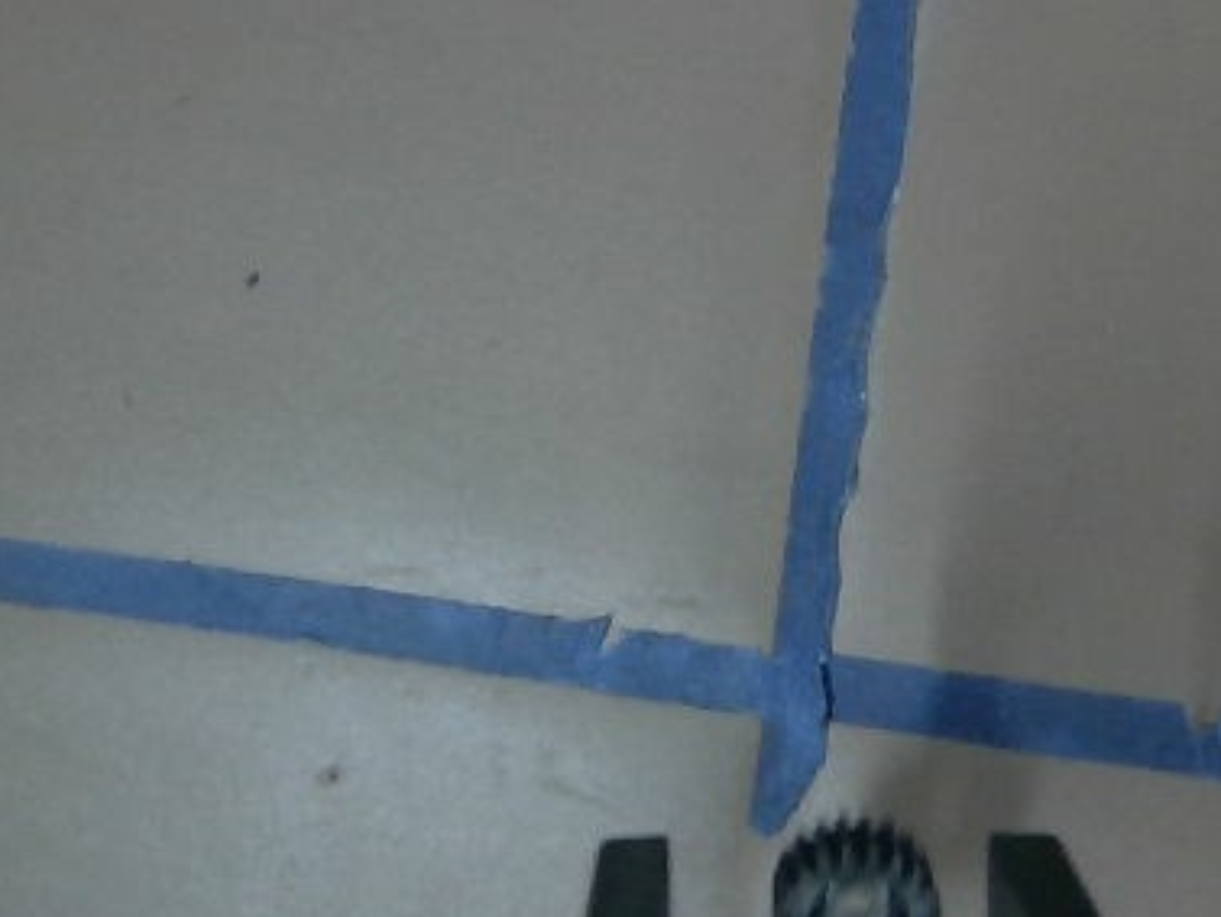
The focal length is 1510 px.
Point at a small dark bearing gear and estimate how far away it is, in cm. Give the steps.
Pixel: (856, 902)
Edge pixels: (775, 908), (937, 908)
Span in the image = 937 - 775 = 162 px
Real span ~ 2.3 cm
Distance = focal length * real span / span in the image = 1510 * 2.3 / 162 = 21.4 cm
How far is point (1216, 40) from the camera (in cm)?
21.6
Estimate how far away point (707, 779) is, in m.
0.224
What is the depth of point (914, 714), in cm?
22.0
